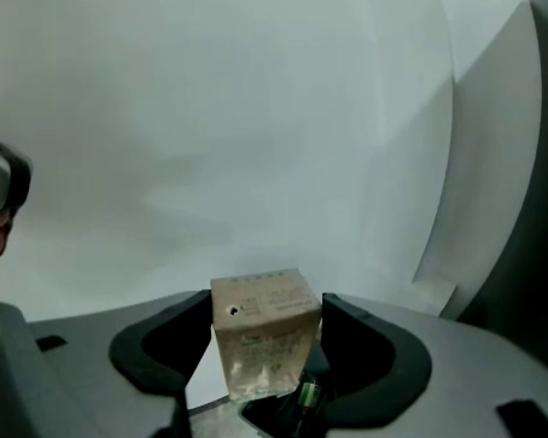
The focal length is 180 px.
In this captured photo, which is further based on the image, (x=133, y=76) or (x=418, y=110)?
(x=418, y=110)

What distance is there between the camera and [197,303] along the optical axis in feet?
0.245

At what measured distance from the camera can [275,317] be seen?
0.260 feet

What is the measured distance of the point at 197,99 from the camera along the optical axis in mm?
174

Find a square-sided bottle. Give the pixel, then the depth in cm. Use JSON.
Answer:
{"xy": [263, 334], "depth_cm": 7.9}

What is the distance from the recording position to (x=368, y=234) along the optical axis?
463mm

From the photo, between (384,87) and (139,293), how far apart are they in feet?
1.886

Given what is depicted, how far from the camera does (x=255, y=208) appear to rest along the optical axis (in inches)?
10.53

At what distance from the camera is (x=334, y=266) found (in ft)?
1.449

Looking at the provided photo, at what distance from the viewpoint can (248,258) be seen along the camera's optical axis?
0.296m

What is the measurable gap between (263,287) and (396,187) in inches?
15.84

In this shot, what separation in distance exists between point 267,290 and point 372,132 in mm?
395

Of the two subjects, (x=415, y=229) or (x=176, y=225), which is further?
(x=415, y=229)

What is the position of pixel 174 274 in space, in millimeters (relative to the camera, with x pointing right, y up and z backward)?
(-142, -81, -238)

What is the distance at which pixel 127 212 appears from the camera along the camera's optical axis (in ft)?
0.584

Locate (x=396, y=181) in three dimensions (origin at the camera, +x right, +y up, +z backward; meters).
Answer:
(0.274, 0.080, -0.360)

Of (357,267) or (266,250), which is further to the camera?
(357,267)

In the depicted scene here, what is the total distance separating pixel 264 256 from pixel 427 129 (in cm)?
38.8
